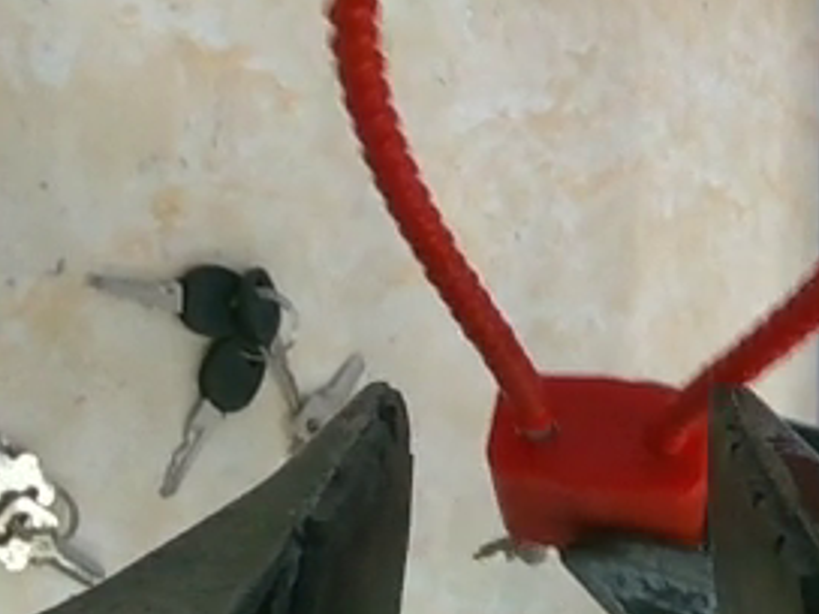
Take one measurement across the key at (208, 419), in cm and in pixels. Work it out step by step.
Physical span ≈ 5.1 cm
Edge pixels: (170, 496), (245, 345)
Span in the image = √((245 - 170)² + (496 - 345)²) = 169 px
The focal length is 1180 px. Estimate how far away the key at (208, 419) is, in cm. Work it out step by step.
Distance from the camera = focal length × physical span / span in the image = 1180 × 5.1 / 169 = 35.6 cm
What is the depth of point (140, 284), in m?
0.346
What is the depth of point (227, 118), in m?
0.375
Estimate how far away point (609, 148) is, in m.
0.565
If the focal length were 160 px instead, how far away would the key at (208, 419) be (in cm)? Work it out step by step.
Distance from the camera = focal length × physical span / span in the image = 160 × 5.1 / 169 = 4.8 cm
